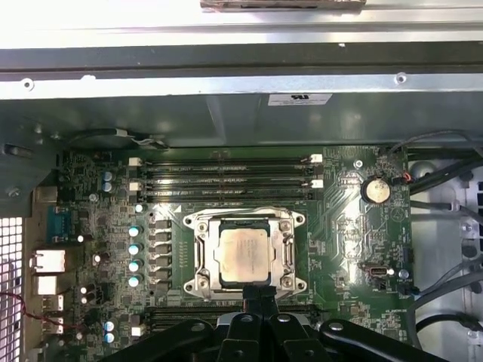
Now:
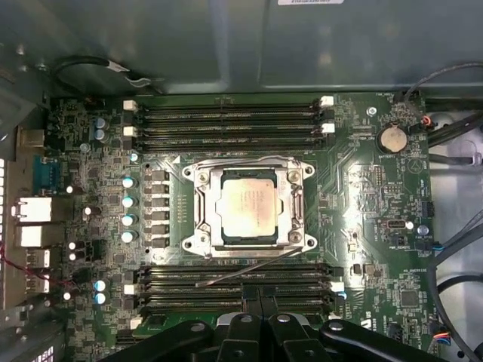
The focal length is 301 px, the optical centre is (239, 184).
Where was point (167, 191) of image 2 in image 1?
[170, 238]
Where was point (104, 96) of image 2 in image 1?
[111, 149]
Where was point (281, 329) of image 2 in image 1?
on the gripper
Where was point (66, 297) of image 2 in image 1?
[78, 337]
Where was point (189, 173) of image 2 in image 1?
[189, 221]
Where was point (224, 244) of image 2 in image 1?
[222, 288]
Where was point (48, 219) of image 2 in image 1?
[62, 269]
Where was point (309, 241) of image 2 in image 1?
[300, 284]
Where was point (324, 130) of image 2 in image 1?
[313, 186]
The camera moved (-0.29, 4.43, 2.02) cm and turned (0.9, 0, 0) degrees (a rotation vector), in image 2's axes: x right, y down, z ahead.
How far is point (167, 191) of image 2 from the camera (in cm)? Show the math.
Match in image 1: (170, 238)
Lens distortion: small
Without the rotation = (170, 238) rotated by (-0.9, 0, 0) degrees = (170, 243)
Disparity in y = 243 − 191 = 52 px
Pixels from centre = 243 − 184 = 59 px
Depth = (focal length × move down − pixels from centre × move ahead) ÷ disparity = (301 × 4.43 − 59 × 2.02) ÷ 52 = (1333.43 − 119.18) ÷ 52 = 1214.25 ÷ 52 = 23.4 cm
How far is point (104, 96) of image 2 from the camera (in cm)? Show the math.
Match in image 1: (111, 149)
Lens distortion: small
Without the rotation = (111, 149) rotated by (-0.9, 0, 0) degrees = (111, 154)
Disparity in y = 154 − 96 = 58 px
Pixels from centre = 154 − 184 = -30 px
Depth = (focal length × move down − pixels from centre × move ahead) ÷ disparity = (301 × 4.43 − (-30) × 2.02) ÷ 58 = (1333.43 − (-60.6)) ÷ 58 = 1394.03 ÷ 58 = 24.0 cm
